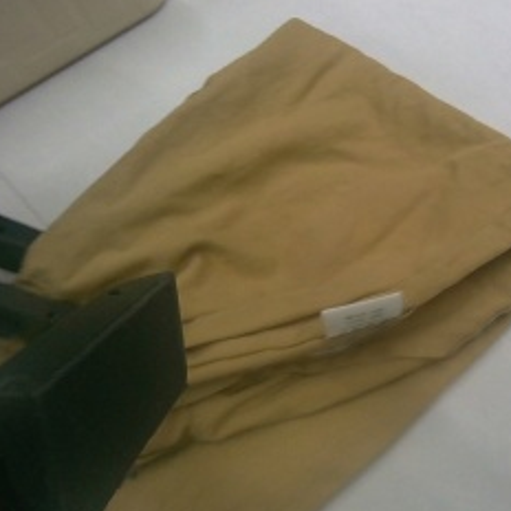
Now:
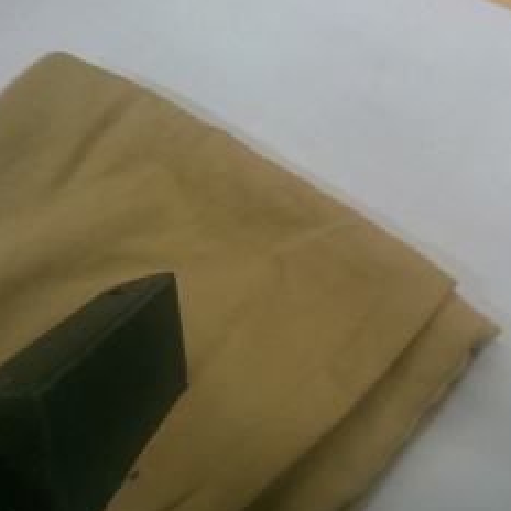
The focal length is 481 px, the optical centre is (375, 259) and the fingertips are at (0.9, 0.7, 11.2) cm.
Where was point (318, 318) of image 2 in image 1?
[481, 198]
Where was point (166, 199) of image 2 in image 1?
[368, 119]
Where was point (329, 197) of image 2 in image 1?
[487, 126]
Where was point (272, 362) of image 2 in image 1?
[448, 223]
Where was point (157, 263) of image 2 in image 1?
[359, 161]
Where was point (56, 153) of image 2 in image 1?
[298, 80]
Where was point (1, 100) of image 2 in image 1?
[266, 42]
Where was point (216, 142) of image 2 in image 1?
[405, 85]
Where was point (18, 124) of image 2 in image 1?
[279, 57]
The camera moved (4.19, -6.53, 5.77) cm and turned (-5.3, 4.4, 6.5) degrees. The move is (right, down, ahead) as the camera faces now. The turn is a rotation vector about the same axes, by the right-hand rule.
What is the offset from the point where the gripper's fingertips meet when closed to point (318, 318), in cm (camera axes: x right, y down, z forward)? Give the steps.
Match in image 1: (481, 198)
Lens distortion: small
Corrected for the turn = (481, 198) rotated by (5.3, -4.4, -6.5) degrees = (434, 144)
Shift in y = 144 - 318 = -174 px
Pixels from centre = 144 - 259 = -115 px
Depth = (focal length * move down - pixels from centre * move ahead) / shift = (481 * (-6.53) - (-115) * 5.77) / (-174) = (-3140.93 - (-663.55)) / (-174) = -2477.38 / (-174) = 14.2 cm
Right of the camera = (x - centre x) * depth / focal length = (318 - 375) * 14.2 / 481 = -1.7 cm
Down from the camera = (y - centre y) * depth / focal length = (318 - 259) * 14.2 / 481 = 1.7 cm
From the fingertips = (right, down, depth) - fingertips = (-1.7, 1.7, 14.2) - (0.9, 0.7, 11.2) = (-2.6, 1.0, 3.0) cm
Between the fingers? no
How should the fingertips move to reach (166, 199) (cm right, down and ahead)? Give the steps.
Match in image 1: (368, 119)
Lens distortion: small
Corrected for the turn = (368, 119) rotated by (5.3, -4.4, -6.5) degrees = (311, 72)
Shift in x = 311 - 166 = 145 px
Pixels from centre = 311 - 375 = -64 px
Depth = (focal length * move right - pixels from centre * move ahead) / shift = (481 * 4.19 - (-64) * 5.77) / 145 = (2015.39 - (-369.28)) / 145 = 2384.67 / 145 = 16.4 cm
Right of the camera = (x - centre x) * depth / focal length = (166 - 375) * 16.4 / 481 = -7.1 cm
Down from the camera = (y - centre y) * depth / focal length = (199 - 259) * 16.4 / 481 = -2.0 cm
From the fingertips = (right, down, depth) - fingertips = (-7.1, -2.0, 16.4) - (0.9, 0.7, 11.2) = (-8.0, -2.7, 5.2) cm
Between the fingers? no
